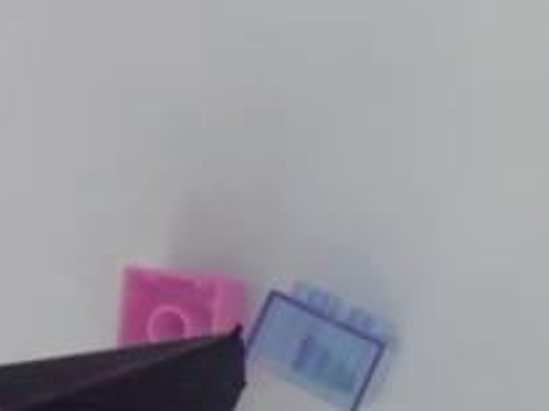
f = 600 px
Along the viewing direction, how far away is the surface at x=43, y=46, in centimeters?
23.1 centimeters
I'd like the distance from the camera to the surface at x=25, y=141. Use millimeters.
223 millimeters
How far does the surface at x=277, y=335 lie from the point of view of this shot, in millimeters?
145 millimeters
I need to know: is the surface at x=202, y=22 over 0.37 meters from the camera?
no
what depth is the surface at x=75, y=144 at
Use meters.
0.214 meters
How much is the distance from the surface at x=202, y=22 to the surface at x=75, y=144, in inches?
2.5 inches
